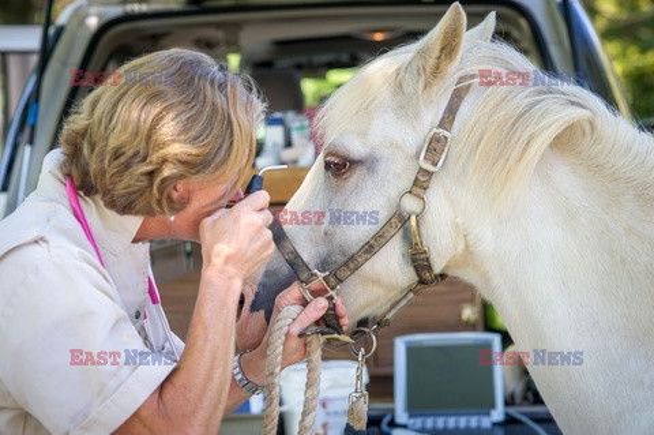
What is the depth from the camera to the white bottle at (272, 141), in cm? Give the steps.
Opposite edges: (277, 113), (268, 166)
True span parallel to the image plane ~ 22.7 cm
Span in pixels = sqrt((277 - 268)**2 + (166 - 113)**2) = 54 px
Focal length ~ 830 px
Depth = focal length * true span / span in pixels = 830 * 22.7 / 54 = 348.9 cm
